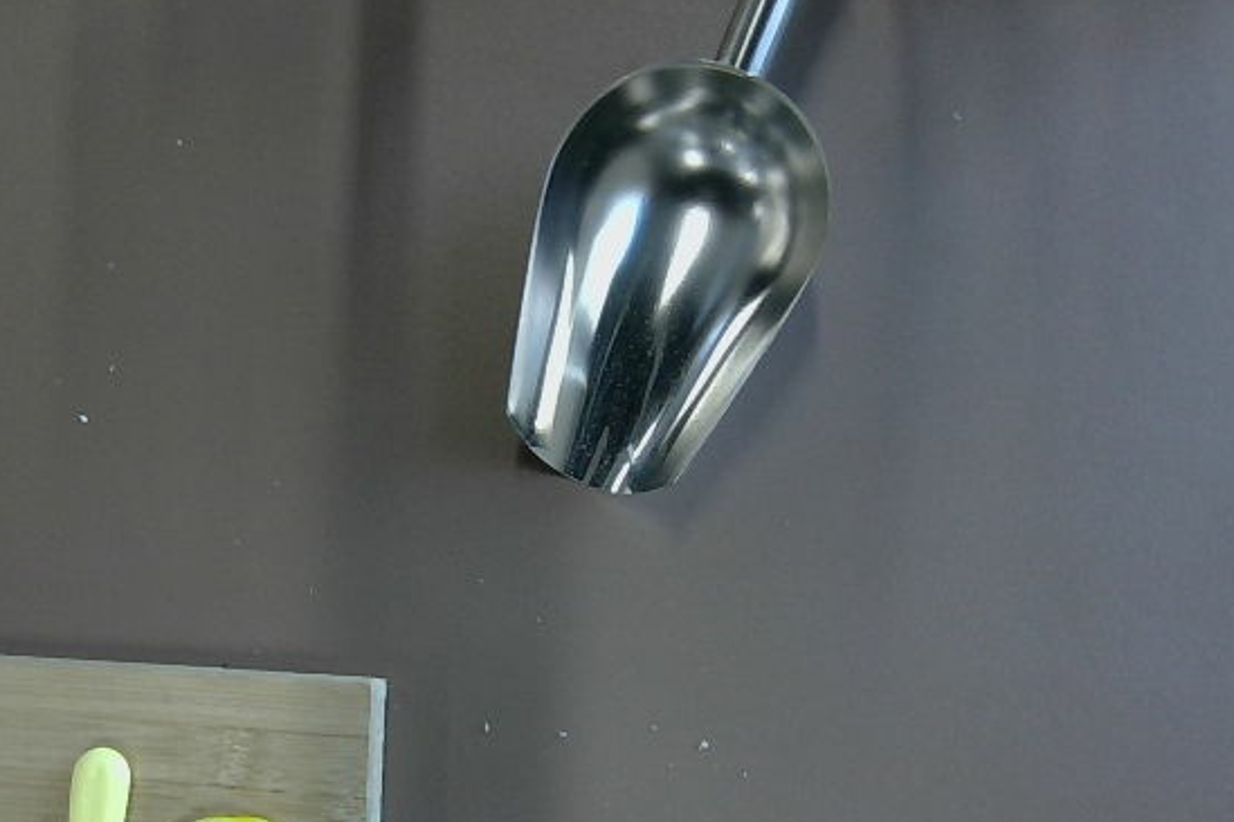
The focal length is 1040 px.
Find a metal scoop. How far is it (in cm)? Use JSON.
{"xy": [682, 225], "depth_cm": 36.7}
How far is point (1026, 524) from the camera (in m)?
0.371
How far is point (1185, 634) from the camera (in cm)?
36.2
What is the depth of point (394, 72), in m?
0.413
